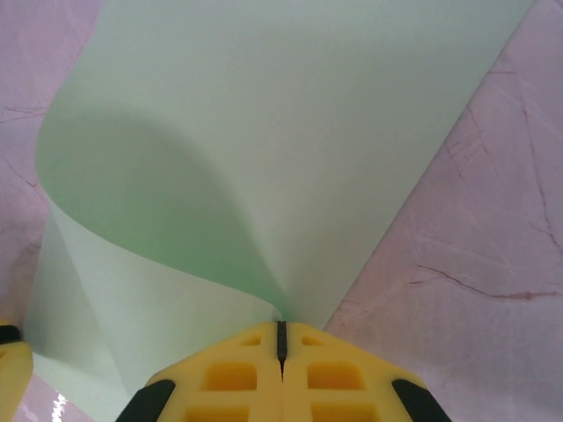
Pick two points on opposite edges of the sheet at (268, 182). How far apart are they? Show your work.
Real size ≈ 10.1 cm
Endpoints: (78, 60), (372, 248)
Size in pixels = √((372 − 78)² + (248 − 60)²) = 349 px
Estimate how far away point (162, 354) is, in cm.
11.7
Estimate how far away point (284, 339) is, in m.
0.08
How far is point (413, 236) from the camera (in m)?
0.08
